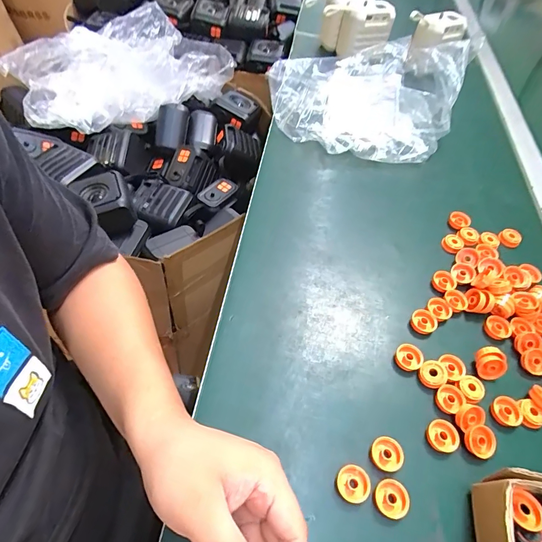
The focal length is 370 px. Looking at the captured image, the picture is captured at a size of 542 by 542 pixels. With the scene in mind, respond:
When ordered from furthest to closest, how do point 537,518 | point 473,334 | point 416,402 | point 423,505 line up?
point 473,334, point 416,402, point 423,505, point 537,518

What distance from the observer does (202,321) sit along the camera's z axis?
0.72m

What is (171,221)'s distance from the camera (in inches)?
23.90

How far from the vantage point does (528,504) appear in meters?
0.26

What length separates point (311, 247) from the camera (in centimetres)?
44.0

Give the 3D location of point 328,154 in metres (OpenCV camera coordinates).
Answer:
(0.084, -0.169, 0.536)

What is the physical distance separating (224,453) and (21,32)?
98.21 inches

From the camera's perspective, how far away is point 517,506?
0.867ft

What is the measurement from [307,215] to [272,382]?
0.741 feet

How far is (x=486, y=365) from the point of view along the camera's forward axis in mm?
353

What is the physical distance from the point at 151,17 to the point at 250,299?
712 millimetres

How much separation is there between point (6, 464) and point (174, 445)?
13.1 centimetres

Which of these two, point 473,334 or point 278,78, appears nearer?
point 473,334

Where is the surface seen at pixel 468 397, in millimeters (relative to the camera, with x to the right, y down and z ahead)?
(184, 118, 343)

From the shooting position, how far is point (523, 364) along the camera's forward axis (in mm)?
367

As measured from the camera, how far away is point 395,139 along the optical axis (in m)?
0.55

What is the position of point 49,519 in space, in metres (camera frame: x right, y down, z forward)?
(-0.185, 0.207, 0.308)

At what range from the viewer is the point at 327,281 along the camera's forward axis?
41.1cm

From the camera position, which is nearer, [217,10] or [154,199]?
[154,199]

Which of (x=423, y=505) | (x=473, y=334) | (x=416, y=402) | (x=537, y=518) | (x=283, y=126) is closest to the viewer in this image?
(x=537, y=518)

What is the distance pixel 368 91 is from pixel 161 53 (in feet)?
1.28

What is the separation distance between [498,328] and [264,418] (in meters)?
0.26

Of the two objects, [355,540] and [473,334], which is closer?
[355,540]
